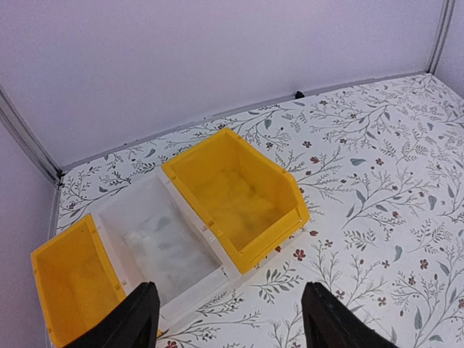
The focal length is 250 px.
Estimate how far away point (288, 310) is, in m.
0.269
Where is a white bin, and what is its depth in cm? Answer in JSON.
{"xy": [156, 242], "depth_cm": 34.7}
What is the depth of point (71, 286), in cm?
30.1
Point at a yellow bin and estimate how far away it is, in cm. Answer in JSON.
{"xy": [250, 202], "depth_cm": 37.4}
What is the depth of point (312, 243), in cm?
32.2
